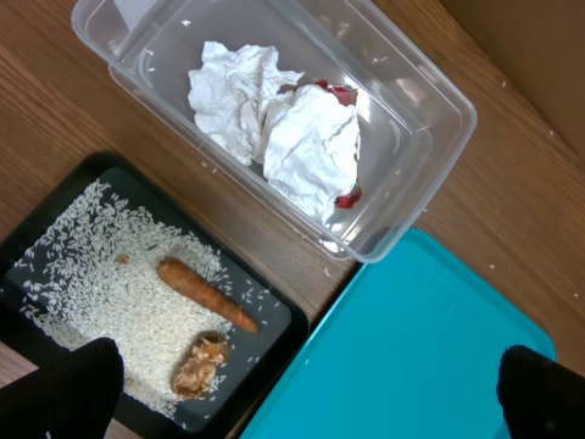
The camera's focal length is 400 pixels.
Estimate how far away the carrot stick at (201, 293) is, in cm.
41.0
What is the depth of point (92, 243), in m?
0.385
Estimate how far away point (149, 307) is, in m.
0.397
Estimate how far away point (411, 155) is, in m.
0.462
